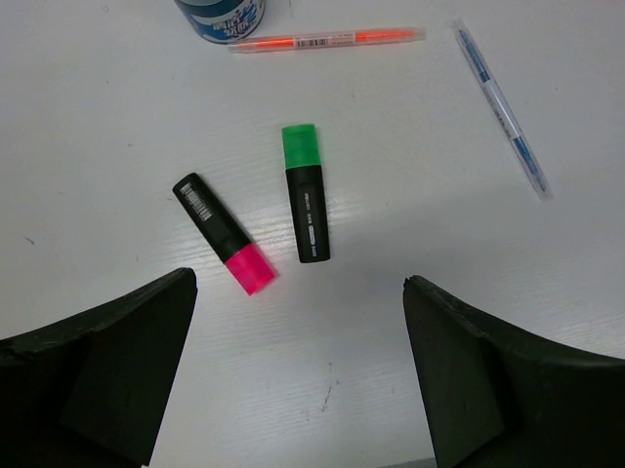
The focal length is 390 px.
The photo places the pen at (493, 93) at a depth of 28.9 centimetres.
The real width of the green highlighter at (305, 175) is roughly 2.6 centimetres.
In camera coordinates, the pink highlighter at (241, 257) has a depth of 29.1 centimetres.
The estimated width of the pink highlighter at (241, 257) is 2.6 centimetres.
